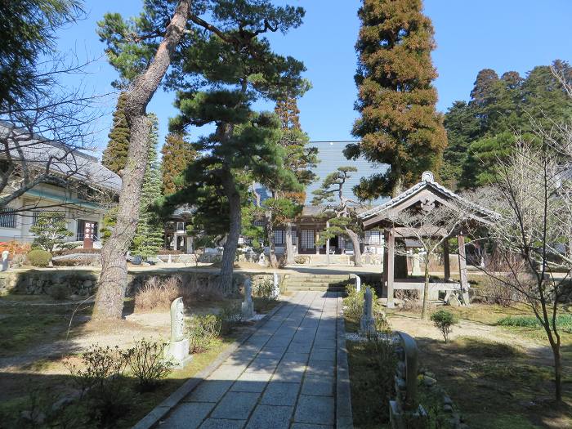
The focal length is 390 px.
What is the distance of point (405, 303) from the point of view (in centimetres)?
1230

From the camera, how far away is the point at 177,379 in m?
4.99

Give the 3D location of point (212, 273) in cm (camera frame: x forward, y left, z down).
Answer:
(1720, 325, 258)

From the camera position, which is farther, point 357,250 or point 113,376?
point 357,250

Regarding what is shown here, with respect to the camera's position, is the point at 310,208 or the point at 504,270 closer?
the point at 504,270

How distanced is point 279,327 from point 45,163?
590 cm

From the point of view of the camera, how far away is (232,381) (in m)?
5.01

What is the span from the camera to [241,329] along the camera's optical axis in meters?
8.31

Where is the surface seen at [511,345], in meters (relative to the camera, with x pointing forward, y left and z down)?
(7.65, -4.40, 2.55)

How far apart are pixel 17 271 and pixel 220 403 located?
1639cm

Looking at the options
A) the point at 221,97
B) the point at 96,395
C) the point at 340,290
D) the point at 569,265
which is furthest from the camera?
the point at 340,290

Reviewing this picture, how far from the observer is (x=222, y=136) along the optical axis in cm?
1383

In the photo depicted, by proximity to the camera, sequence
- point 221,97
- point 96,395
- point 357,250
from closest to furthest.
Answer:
point 96,395 → point 221,97 → point 357,250

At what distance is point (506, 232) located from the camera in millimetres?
8867

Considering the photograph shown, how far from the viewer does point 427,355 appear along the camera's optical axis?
673 cm

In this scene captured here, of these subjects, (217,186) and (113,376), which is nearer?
(113,376)

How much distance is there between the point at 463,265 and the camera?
12.4 metres

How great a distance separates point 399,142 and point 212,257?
17.5 metres

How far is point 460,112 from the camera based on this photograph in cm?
4397

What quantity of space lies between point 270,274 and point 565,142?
13.7 metres

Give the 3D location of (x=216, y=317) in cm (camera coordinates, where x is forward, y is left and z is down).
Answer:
(770, 136, 203)

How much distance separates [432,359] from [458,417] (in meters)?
3.12

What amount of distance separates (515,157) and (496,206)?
2779 millimetres
